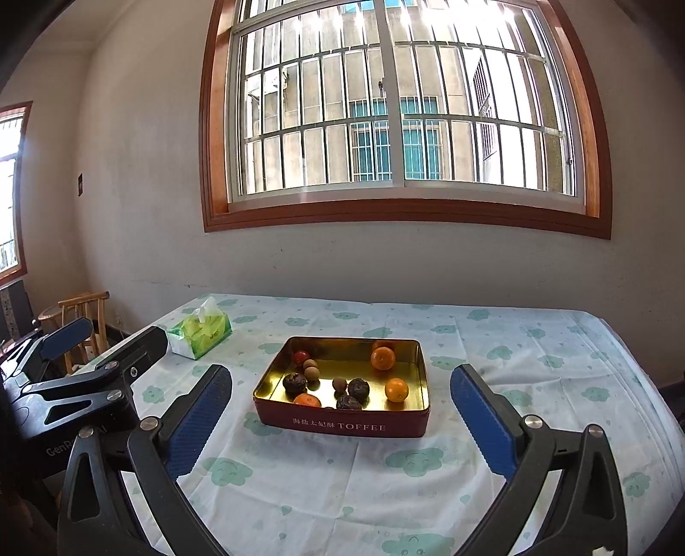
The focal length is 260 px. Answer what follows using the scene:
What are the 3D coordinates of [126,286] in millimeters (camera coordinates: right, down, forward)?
(-1472, -33, 1371)

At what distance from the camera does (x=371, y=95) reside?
2.700 feet

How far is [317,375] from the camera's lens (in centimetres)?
42.6

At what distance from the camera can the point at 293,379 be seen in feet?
1.303

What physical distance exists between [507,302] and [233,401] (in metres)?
0.797

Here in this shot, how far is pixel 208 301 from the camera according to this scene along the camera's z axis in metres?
0.534

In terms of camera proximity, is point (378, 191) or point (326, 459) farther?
point (378, 191)

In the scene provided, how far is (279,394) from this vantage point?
396 mm

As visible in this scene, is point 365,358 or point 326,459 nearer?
point 326,459

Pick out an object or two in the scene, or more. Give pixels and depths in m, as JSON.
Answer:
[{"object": "toffee tin", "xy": [342, 425], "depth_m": 0.306}]

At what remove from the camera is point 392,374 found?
435mm

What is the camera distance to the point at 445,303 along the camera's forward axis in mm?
787

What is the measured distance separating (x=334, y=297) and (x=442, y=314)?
1.273ft

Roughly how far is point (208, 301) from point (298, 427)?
357 millimetres

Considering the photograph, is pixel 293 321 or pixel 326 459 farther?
pixel 293 321

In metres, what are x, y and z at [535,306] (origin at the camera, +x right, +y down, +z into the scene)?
(0.634, 0.050, 0.690)

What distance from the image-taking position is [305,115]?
0.929 m

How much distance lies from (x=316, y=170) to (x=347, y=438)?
0.986 m
